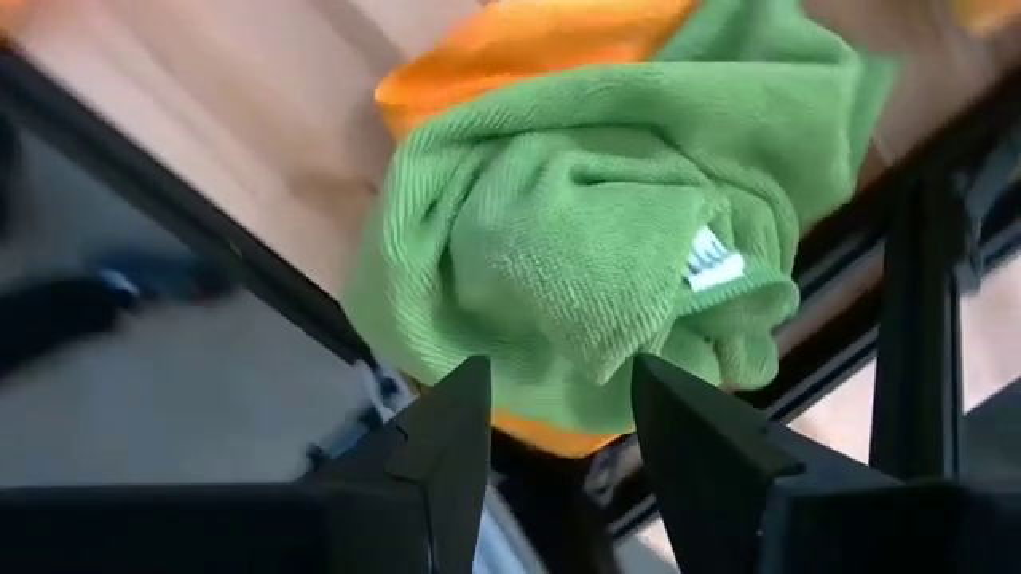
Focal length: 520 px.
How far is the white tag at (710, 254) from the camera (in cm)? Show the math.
Physical size ≈ 1.9 cm
Edges: (703, 229), (719, 282)
Size in pixels = sqrt((719 - 703)^2 + (282 - 229)^2) = 55 px
Distance = focal length * physical size / size in pixels = 520 * 1.9 / 55 = 18.0 cm
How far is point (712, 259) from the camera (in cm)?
17.3
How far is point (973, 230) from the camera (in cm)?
20.8
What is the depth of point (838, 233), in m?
0.240
